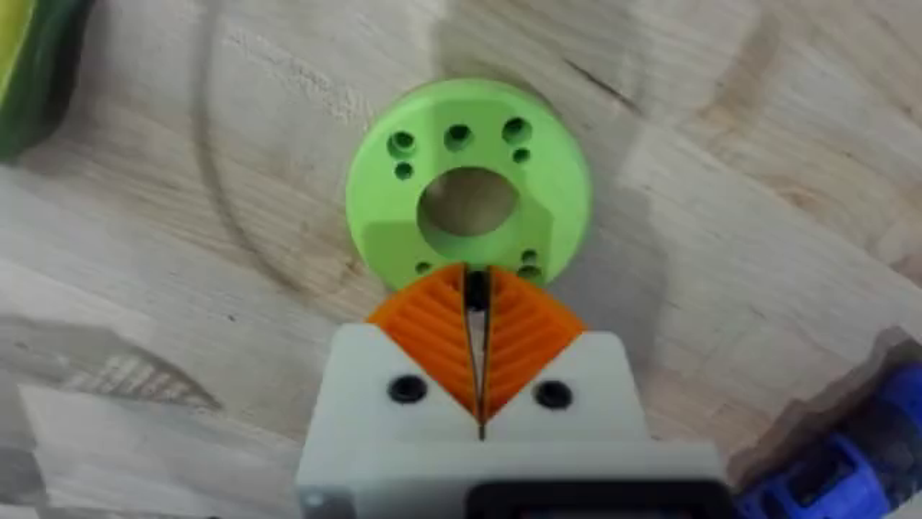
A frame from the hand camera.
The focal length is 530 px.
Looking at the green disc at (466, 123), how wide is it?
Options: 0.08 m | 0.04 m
0.08 m
